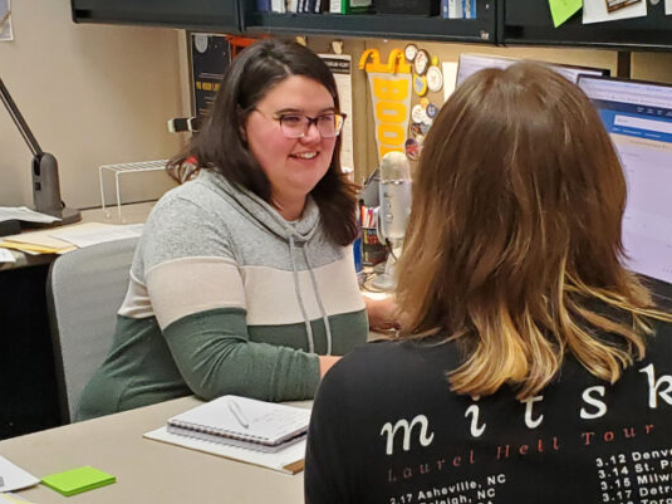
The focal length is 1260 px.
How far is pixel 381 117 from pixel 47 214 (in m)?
1.06

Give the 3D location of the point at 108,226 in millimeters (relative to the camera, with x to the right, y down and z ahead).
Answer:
(-621, -69, 3459)

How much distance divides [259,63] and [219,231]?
1.06 ft

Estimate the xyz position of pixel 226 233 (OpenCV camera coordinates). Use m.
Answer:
(-0.18, -0.03, 2.12)

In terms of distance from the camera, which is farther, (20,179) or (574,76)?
(20,179)

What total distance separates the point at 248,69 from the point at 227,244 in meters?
0.33

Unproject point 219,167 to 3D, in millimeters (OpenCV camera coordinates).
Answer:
(-203, -146, 2195)

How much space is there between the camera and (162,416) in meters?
2.02

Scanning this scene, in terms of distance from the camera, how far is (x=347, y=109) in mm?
3111

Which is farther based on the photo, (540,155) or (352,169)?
(352,169)

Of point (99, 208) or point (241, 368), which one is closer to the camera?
point (241, 368)

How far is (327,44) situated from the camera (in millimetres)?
3202

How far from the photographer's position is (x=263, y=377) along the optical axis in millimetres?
2013

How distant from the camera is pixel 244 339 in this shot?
2.07m

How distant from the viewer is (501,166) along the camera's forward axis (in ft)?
3.94

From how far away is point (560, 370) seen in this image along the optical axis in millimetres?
1152

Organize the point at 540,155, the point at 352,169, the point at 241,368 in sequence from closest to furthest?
1. the point at 540,155
2. the point at 241,368
3. the point at 352,169

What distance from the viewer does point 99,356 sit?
7.91 ft

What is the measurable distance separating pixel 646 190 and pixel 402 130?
3.03 feet

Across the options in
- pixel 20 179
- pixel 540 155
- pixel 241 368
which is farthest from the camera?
pixel 20 179

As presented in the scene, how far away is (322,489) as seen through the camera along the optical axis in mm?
1218

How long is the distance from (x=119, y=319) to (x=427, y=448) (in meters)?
1.14

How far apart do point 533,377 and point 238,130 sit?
3.86 ft
